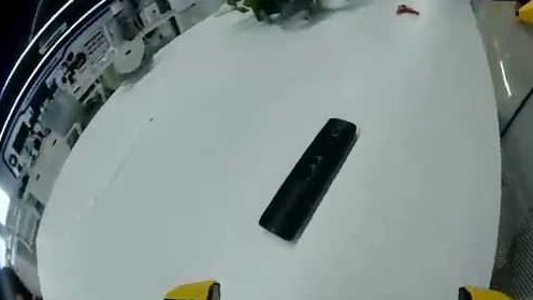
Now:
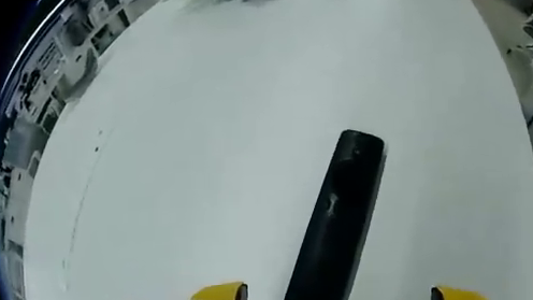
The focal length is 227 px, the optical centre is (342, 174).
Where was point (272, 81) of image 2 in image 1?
[292, 88]
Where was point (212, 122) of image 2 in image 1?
[245, 111]
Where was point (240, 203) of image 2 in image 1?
[252, 160]
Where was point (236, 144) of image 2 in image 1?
[259, 125]
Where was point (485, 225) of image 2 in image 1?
[434, 198]
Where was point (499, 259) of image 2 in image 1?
[446, 230]
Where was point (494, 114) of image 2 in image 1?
[466, 119]
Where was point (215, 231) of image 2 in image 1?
[230, 176]
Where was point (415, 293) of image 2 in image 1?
[359, 237]
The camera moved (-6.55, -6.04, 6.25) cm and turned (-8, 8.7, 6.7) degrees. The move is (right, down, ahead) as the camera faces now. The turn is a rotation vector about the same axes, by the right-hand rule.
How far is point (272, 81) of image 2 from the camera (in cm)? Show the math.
In image 1: (292, 88)
Lens distortion: too large to triangulate
Depth by eye ≈ 23.0 cm
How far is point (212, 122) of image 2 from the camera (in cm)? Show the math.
In image 1: (245, 111)
Lens distortion: too large to triangulate
Depth by eye ≈ 20.7 cm
